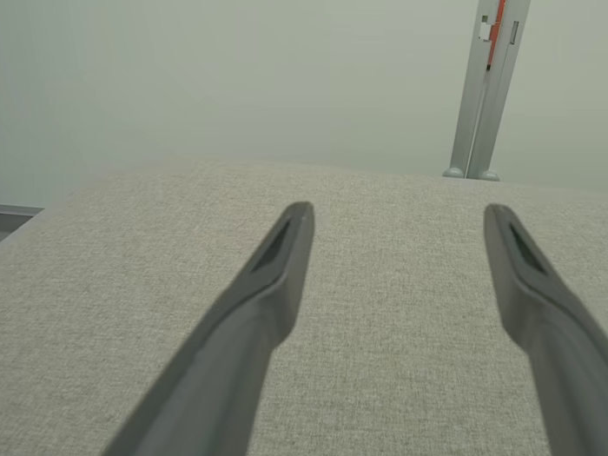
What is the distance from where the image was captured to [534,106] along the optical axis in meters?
0.659

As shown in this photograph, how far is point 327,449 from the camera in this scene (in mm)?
209

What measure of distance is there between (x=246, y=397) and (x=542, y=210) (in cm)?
38.8

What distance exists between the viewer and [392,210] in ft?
1.236

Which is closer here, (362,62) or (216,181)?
(216,181)

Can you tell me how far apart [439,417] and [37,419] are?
0.651 ft

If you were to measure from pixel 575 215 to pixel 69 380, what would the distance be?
408 mm

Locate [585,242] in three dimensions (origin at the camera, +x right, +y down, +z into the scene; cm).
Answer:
(23.9, 1.4, 32.7)

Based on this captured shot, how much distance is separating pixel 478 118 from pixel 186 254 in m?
0.564

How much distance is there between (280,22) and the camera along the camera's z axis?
0.672 m

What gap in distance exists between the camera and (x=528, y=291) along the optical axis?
75 mm

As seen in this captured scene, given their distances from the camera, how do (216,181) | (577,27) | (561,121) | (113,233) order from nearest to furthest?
(113,233)
(216,181)
(577,27)
(561,121)

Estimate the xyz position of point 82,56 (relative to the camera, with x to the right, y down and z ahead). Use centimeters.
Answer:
(-37.1, -29.1, 76.7)

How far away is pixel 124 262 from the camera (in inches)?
13.10

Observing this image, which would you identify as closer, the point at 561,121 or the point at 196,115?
the point at 561,121

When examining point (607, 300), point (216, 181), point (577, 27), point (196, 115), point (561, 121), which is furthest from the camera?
point (196, 115)

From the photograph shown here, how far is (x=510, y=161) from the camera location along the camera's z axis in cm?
72.1

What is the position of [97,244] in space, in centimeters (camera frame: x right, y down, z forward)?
(-15.4, 1.1, 35.6)

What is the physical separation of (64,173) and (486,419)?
2.984ft

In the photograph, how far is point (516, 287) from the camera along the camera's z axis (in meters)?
0.077

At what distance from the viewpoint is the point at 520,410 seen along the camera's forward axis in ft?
0.699

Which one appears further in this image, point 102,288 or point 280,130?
point 280,130

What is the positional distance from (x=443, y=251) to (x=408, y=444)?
154mm
